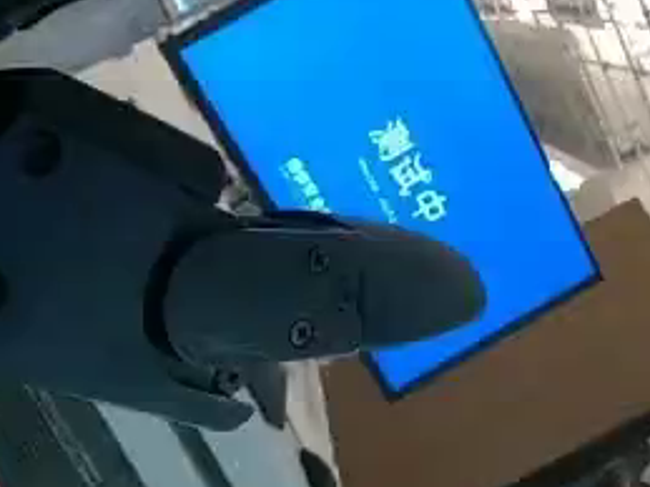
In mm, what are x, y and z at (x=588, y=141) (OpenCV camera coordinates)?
(1692, -651, 6171)

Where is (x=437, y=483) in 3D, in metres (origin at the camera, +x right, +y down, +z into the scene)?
(0.401, 0.834, 3.493)

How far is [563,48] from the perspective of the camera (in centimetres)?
616.8

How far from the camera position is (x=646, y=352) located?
12.028ft

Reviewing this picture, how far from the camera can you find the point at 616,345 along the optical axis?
12.029 ft

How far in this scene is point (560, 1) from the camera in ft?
19.71

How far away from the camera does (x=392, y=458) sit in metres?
3.52

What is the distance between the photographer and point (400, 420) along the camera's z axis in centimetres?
356.2

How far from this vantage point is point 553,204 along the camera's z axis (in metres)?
1.23

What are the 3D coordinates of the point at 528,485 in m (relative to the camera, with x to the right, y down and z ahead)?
(0.727, 0.858, 3.518)

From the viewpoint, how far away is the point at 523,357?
3.64m

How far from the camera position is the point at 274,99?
113.9 centimetres
